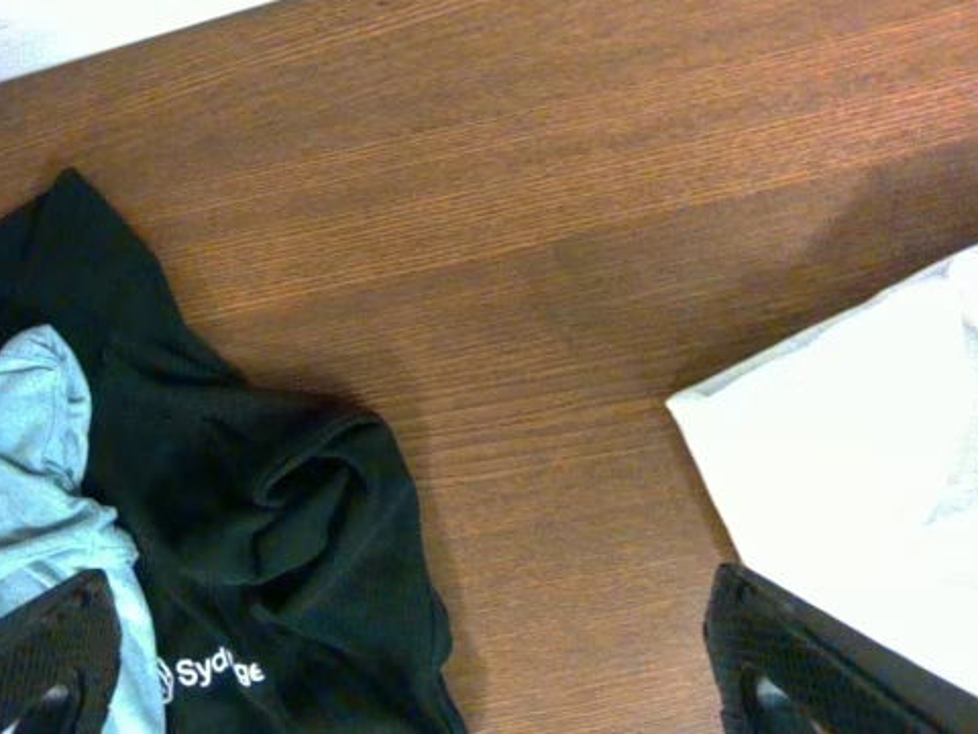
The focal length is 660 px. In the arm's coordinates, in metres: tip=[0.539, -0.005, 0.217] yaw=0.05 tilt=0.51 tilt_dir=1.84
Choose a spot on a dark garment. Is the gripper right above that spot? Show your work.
Dark garment: at (255, 478)
Where the gripper would land: (470, 458)
Gap right in the image ≈ -0.094 m
Gap up in the image ≈ -0.008 m
Image right, in the arm's axes = (cos(yaw), sin(yaw)) = (cos(0.05), sin(0.05)) = (0.999, 0.050)
Image up, in the arm's axes = (-sin(yaw), cos(yaw)) = (-0.050, 0.999)
Move = gap right × image right + gap up × image up = -0.094 × (0.999, 0.050) + (-0.008) × (-0.050, 0.999) = (-0.094, -0.013) m
New position = tip + move = (0.539, -0.005) + (-0.094, -0.013) = (0.445, -0.018) m
Distance to move = √((-0.094)² + (-0.013)²) = 0.095 m
Lined up (within 0.02 m)? 0.095 ≥ 0.02, so no
